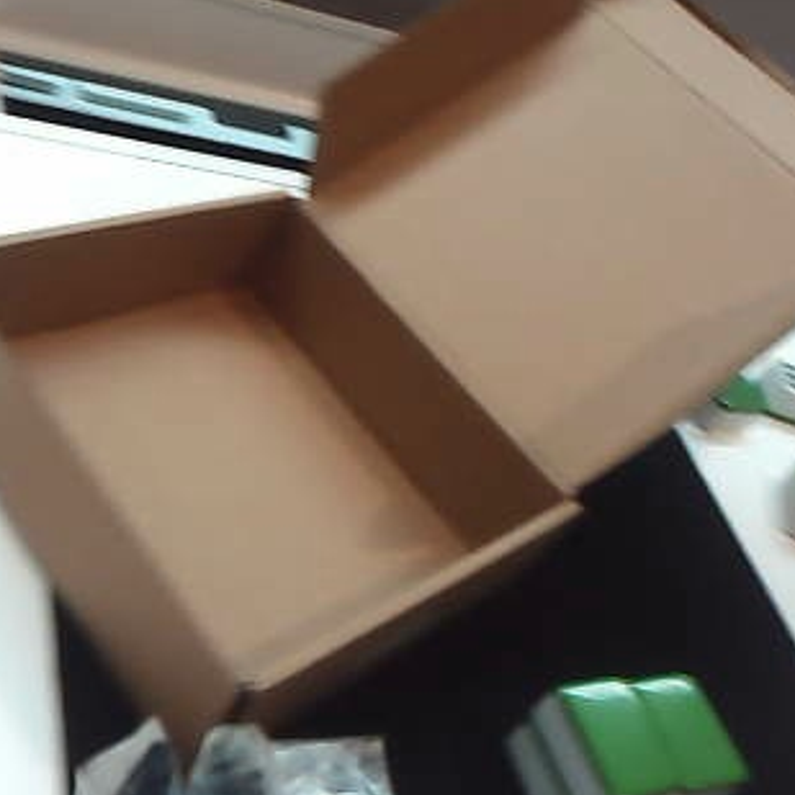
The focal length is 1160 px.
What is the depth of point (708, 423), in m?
0.67
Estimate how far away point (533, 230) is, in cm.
53.6
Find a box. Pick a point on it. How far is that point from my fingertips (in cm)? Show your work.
Where the fingertips would meet: at (183, 793), depth ≈ 9.5 cm
Box: at (271, 425), depth ≈ 52.2 cm
Ahead = object depth − fingertip depth = 52.2 − 9.5 = 42.7 cm
Right of the fingertips ≈ -0.2 cm
Down from the fingertips ≈ 0.7 cm
Total distance = √(ahead² + right² + down²) = √(42.7² + (-0.2)² + 0.7²) = 42.7 cm
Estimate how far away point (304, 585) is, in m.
0.47
